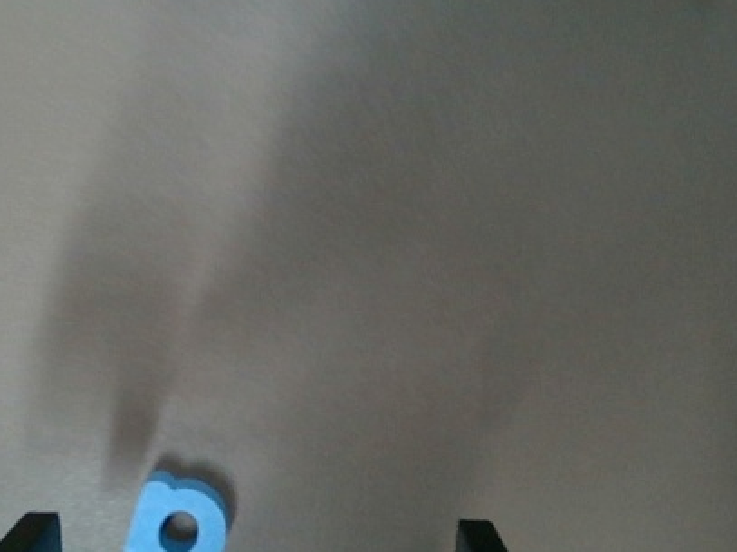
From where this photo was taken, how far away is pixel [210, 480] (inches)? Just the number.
7
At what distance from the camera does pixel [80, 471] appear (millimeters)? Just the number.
170
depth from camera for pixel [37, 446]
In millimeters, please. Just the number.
168
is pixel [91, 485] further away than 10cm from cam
yes
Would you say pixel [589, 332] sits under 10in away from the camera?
yes
